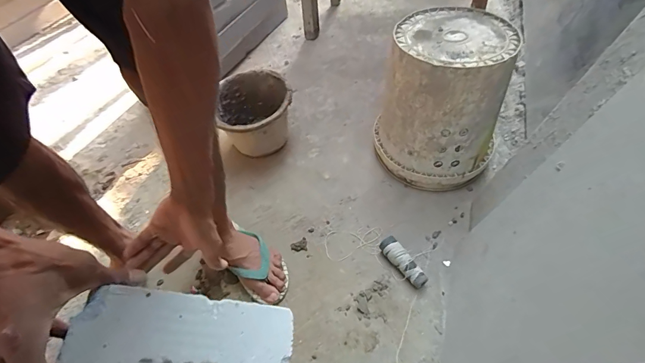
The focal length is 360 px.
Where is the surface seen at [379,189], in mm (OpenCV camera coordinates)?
(150, 21, 933)

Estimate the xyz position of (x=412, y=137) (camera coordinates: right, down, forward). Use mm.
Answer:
(211, -104, 835)

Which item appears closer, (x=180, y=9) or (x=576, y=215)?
(x=180, y=9)

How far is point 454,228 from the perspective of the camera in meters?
0.852

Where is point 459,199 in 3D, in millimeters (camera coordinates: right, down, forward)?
(343, 44, 890)

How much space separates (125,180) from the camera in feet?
3.244

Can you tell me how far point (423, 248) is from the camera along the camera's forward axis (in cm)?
80.9

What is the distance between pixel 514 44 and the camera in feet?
2.378

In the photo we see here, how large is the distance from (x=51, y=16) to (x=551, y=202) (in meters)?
2.099

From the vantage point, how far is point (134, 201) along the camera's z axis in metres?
0.938

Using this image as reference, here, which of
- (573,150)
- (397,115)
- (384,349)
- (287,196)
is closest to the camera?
(573,150)

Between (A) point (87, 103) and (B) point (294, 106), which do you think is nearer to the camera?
(B) point (294, 106)

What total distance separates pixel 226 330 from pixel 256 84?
2.743 feet

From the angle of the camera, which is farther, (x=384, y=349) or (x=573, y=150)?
(x=384, y=349)

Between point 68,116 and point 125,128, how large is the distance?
0.329m

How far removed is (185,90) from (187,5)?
3.29 inches

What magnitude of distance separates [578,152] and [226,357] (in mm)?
514

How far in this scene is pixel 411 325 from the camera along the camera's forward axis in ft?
2.270

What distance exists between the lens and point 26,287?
11.02 inches

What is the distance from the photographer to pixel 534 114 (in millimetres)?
1004

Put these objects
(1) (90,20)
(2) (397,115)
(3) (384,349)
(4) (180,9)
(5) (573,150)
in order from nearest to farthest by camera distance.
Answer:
(4) (180,9), (1) (90,20), (5) (573,150), (3) (384,349), (2) (397,115)

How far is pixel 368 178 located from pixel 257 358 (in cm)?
67.1

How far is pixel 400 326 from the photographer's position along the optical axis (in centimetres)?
69.1
